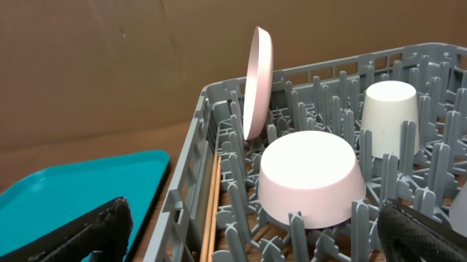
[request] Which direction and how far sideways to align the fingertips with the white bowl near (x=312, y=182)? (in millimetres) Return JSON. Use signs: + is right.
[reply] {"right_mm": 53}
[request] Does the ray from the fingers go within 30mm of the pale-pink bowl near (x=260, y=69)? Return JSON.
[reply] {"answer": true}
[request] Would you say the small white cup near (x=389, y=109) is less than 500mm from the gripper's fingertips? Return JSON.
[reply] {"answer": true}
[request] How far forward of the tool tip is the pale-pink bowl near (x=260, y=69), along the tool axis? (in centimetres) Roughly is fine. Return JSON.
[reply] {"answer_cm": 27}
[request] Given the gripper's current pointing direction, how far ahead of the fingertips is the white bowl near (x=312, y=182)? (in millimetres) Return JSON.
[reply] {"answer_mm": 121}
